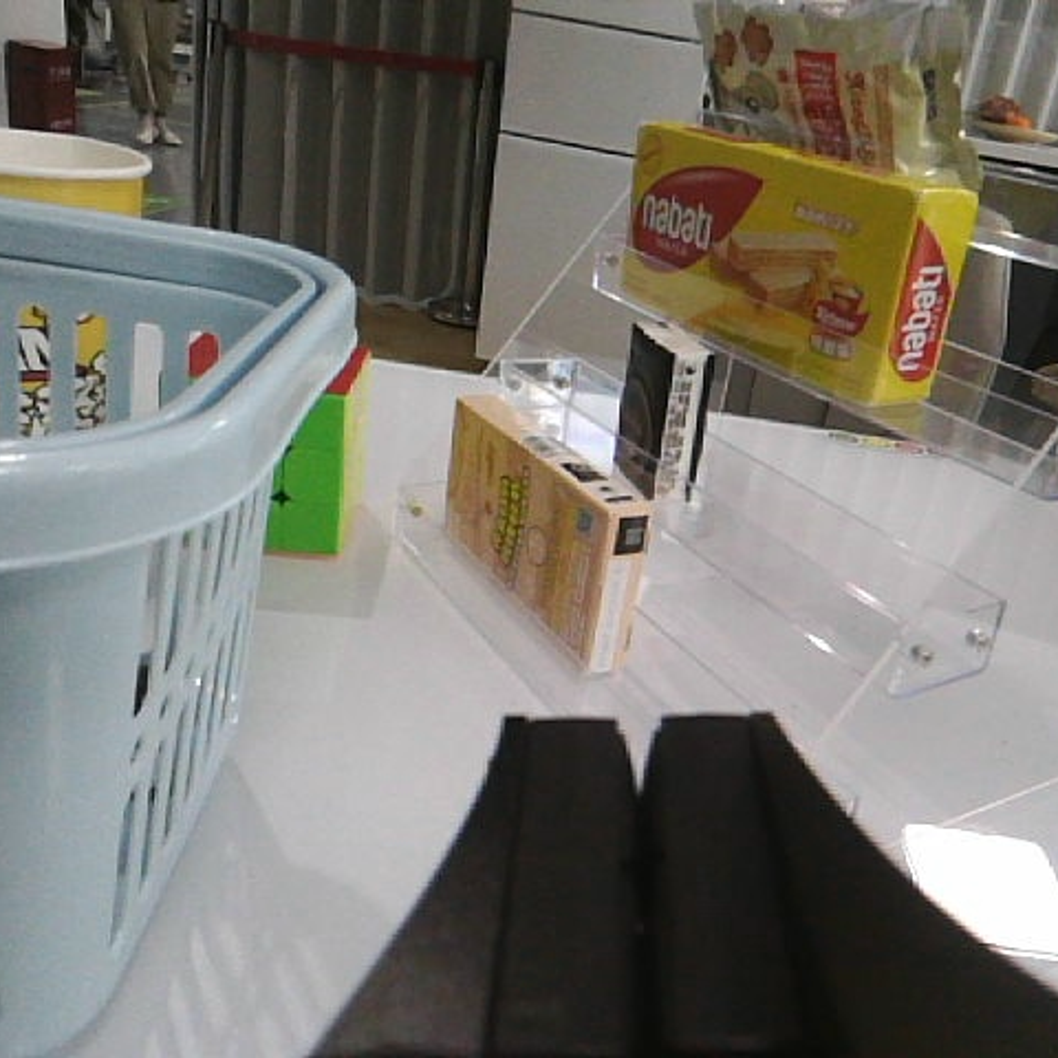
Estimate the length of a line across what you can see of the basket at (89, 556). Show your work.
Real size ≈ 23.2 cm
Edge pixels: (137, 221), (137, 937)
Size in pixels = 937 − 221 = 716 px
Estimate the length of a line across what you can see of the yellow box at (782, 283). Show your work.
Real size ≈ 9.1 cm
Edge pixels: (765, 358), (812, 154)
Size in pixels = √((812 − 765)² + (358 − 154)²) = 209 px
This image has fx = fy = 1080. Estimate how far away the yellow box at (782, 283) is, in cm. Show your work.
Depth = focal length × real size / size in pixels = 1080 × 9.1 / 209 = 47.0 cm
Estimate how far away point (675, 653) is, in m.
0.522
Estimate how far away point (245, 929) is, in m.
0.343
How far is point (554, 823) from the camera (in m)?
0.095
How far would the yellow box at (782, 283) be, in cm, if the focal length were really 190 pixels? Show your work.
Depth = focal length × real size / size in pixels = 190 × 9.1 / 209 = 8.3 cm
